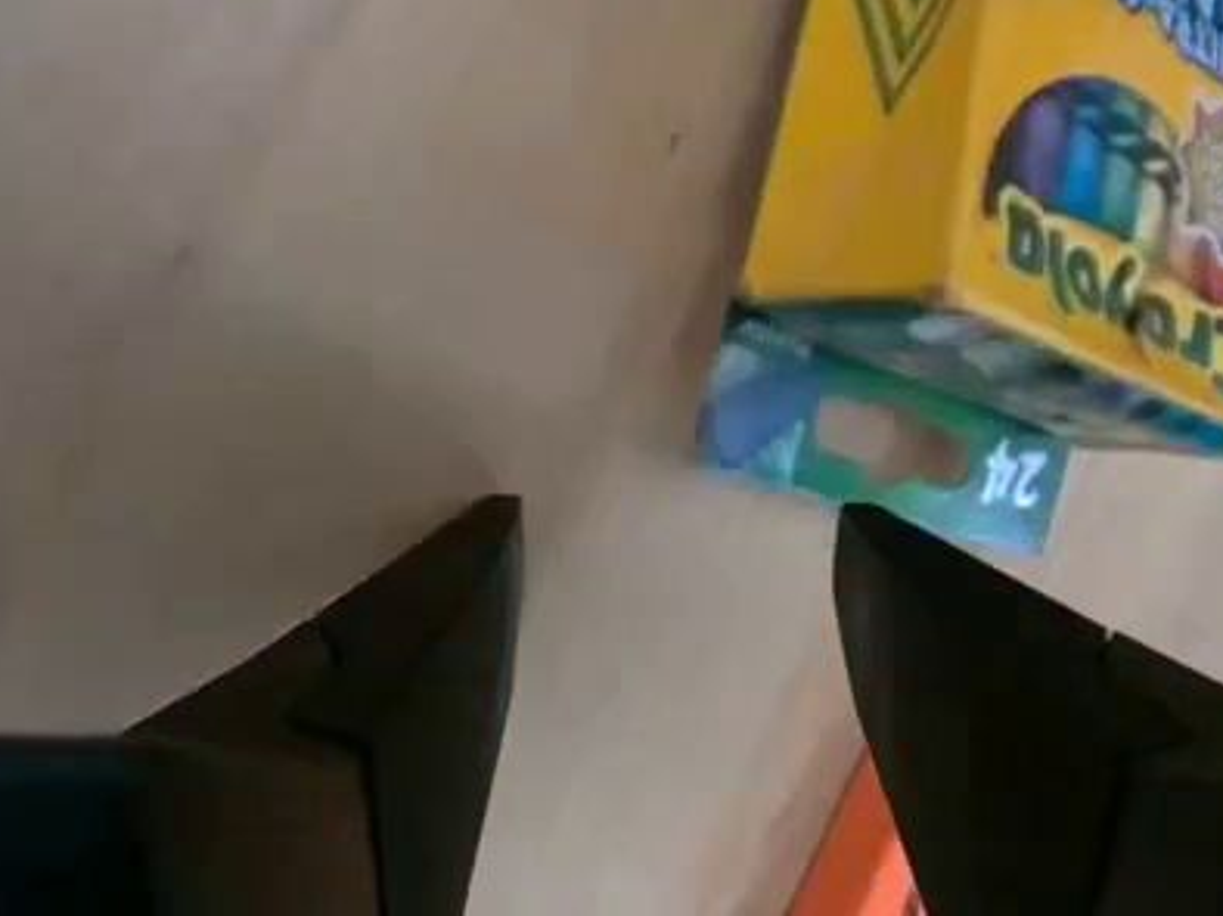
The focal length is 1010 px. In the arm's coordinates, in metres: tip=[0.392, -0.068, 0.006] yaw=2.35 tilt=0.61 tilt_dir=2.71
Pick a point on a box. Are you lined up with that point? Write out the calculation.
Box: pixel (1038, 237)
Where the gripper would land if lowered vertically: (622, 521)
Offset right in the picture: about 0.027 m
Offset up in the picture: about 0.033 m
Picture right, in the arm's axes = (cos(yaw), sin(yaw)) = (cos(2.35), sin(2.35)) = (-0.703, 0.711)
Picture up, in the arm's axes = (-sin(yaw), cos(yaw)) = (-0.711, -0.703)
Move = offset right * picture right + offset up * picture up = 0.027 * (-0.703, 0.711) + 0.033 * (-0.711, -0.703) = (-0.042, -0.004) m
Goal = tip + move = (0.392, -0.068) + (-0.042, -0.004) = (0.350, -0.072) m
Distance to move = sqrt((-0.042)^2 + (-0.004)^2) = 0.042 m
Lined up (within 0.02 m)? 0.042 >= 0.02, so no
